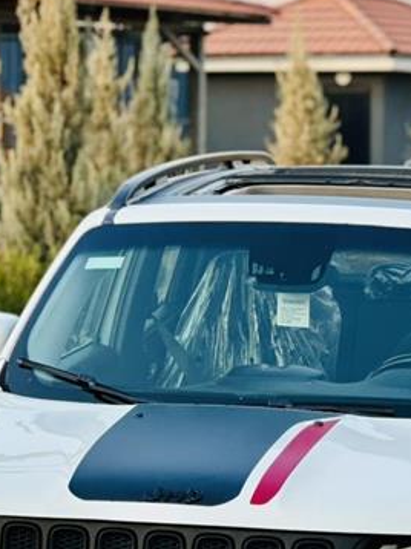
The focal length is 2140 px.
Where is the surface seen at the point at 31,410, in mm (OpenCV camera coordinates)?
(-459, 358, 5652)

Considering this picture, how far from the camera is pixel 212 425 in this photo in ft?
17.3

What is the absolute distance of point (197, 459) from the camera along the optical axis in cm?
499

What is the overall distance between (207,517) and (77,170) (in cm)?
1696

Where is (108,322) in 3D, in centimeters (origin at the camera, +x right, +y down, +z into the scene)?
(-28, 14, 621)

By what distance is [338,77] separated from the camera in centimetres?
4032

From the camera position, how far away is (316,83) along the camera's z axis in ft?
108

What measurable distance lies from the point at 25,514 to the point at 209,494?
0.42 meters

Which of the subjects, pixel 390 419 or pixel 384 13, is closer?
pixel 390 419

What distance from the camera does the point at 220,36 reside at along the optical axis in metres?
43.5

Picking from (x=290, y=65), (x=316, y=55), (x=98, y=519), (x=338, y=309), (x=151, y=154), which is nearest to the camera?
(x=98, y=519)

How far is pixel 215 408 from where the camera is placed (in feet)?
17.9

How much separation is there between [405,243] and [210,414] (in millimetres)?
1055

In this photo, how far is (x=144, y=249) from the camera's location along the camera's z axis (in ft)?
20.9

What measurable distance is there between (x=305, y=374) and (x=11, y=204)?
16.0 metres

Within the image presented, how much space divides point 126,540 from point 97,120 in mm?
21956

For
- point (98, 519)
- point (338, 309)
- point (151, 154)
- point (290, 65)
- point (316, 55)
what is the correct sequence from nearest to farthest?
1. point (98, 519)
2. point (338, 309)
3. point (151, 154)
4. point (290, 65)
5. point (316, 55)

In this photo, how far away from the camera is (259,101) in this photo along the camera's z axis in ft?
140

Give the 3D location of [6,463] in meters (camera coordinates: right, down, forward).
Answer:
(-0.47, 0.45, 5.12)

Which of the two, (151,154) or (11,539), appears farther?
(151,154)

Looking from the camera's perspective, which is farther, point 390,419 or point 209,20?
point 209,20

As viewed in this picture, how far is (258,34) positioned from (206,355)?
3761 centimetres

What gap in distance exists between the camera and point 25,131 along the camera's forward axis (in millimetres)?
21587
